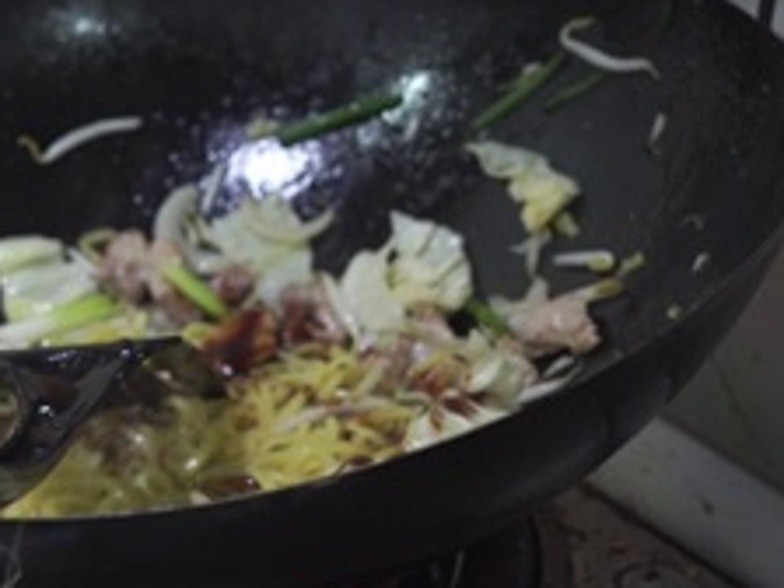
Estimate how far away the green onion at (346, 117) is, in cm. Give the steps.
Endpoints: (276, 140), (403, 96)
Physical span ≈ 5.8 cm
Span in pixels = √((403 - 276)² + (140 - 96)²) = 134 px
Focal length ≈ 2220 px
Depth = focal length · physical span / span in pixels = 2220 · 5.8 / 134 = 96.1 cm
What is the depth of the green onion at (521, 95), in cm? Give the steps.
Endpoints: (478, 131), (558, 54)
Physical span ≈ 4.6 cm
Span in pixels = √((558 - 478)² + (131 - 54)²) = 111 px
Depth = focal length · physical span / span in pixels = 2220 · 4.6 / 111 = 92.0 cm
